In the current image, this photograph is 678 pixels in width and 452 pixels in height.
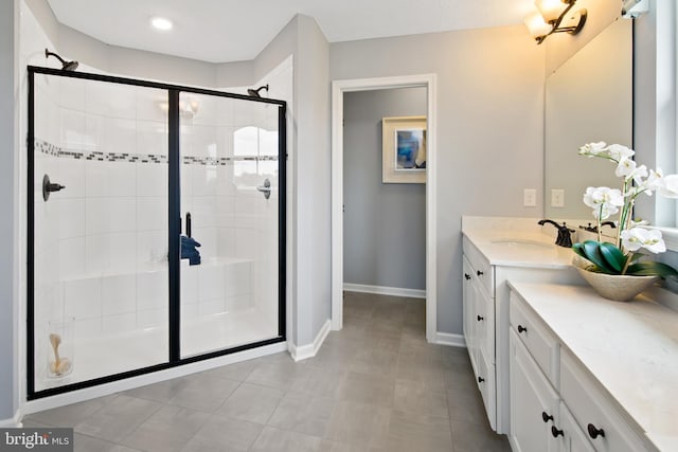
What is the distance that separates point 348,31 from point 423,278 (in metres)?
2.49

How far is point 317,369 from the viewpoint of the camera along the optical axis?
2154mm

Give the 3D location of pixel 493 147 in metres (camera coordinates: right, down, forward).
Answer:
(1.15, -0.59, 2.43)

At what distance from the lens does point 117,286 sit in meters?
2.45

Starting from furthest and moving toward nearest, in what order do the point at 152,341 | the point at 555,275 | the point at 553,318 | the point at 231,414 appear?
the point at 152,341 > the point at 231,414 > the point at 555,275 > the point at 553,318

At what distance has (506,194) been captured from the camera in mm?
2428

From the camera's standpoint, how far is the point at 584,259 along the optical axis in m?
1.33

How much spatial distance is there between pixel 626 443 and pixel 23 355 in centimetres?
239

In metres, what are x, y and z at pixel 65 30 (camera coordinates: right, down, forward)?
(-2.00, -1.43, 2.38)

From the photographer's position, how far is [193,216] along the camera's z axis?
2.86 meters

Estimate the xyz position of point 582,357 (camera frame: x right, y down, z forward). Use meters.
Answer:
(0.58, 0.31, 0.78)

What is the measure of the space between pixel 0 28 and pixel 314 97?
1.62 meters

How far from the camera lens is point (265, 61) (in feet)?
9.33

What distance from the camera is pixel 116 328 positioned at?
7.97 ft

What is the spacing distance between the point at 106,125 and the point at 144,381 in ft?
6.37

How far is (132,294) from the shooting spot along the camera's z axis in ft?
8.16

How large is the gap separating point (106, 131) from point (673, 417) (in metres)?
3.30

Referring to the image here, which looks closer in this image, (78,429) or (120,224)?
(78,429)

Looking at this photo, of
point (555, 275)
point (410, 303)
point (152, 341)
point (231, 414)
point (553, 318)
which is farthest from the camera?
point (410, 303)

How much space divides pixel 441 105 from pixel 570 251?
4.53ft

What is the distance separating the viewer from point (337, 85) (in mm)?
2666

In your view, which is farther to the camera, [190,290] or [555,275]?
[190,290]

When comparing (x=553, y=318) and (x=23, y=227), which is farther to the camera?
(x=23, y=227)
